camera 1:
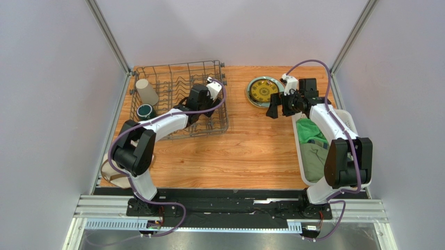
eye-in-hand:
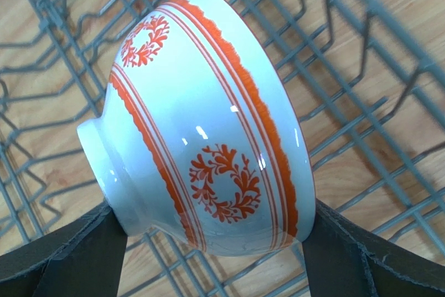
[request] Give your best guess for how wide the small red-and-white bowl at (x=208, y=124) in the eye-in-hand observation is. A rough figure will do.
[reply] About 7 cm.
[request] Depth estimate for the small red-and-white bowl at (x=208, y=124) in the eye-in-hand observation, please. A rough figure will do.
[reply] About 10 cm.
